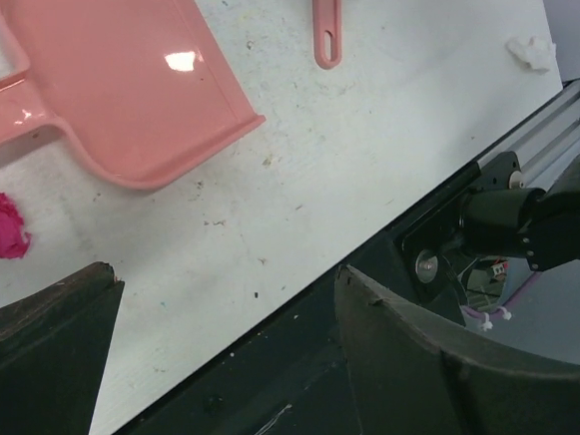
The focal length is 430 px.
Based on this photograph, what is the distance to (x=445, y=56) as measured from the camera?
42.8 cm

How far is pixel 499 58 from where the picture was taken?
0.482 m

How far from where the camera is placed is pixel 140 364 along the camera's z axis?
0.837ft

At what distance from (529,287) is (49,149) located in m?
0.512

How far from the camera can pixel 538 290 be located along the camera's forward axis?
1.741 feet

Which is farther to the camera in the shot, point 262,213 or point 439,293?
point 439,293

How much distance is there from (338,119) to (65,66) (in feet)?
0.667

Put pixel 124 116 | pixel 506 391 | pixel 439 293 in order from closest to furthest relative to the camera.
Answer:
pixel 506 391 < pixel 124 116 < pixel 439 293

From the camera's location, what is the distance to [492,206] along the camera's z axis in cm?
40.4

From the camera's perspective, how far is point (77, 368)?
104mm

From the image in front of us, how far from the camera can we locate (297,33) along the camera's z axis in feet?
1.068

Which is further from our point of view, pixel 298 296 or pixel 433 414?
pixel 298 296

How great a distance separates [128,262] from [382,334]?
193 mm

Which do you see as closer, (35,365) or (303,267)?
(35,365)

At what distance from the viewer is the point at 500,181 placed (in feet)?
1.563

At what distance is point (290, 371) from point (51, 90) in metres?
0.247

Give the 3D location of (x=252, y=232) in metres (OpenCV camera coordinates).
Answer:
(-0.027, 0.011, 0.303)

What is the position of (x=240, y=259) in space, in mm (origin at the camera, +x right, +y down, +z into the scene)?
(-35, 29, 297)

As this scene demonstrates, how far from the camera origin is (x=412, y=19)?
0.400 meters

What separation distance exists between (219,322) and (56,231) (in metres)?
0.120

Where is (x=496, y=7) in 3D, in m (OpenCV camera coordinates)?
(0.213, -0.218, 0.476)

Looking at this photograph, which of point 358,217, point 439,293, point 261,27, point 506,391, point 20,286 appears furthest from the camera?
point 439,293

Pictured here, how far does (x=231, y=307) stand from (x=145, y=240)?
0.077 m
